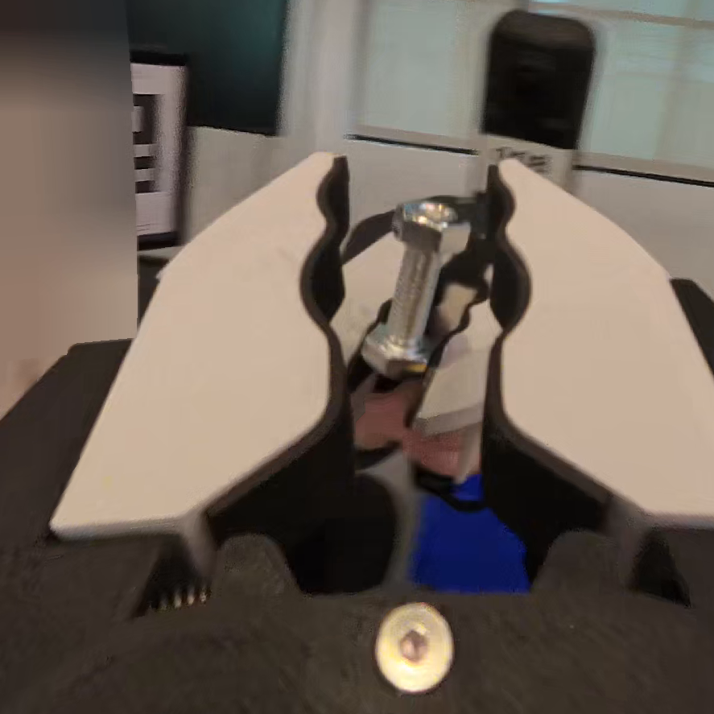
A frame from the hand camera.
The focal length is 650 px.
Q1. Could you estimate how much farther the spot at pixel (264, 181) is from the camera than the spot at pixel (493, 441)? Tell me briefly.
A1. Roughly 106.9 inches.

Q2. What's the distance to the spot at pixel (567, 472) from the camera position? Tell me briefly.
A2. I'd say 2.8 inches.

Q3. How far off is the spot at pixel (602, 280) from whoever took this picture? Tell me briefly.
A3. Estimated at 3.6 inches.

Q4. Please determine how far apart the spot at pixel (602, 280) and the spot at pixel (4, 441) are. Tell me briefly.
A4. ~3.0 inches

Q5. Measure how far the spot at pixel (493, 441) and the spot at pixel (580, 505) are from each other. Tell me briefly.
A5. Roughly 0.5 inches in a straight line.

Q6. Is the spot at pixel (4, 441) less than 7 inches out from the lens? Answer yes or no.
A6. yes

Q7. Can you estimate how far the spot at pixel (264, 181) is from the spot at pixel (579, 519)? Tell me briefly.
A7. Looks like 112.9 inches.

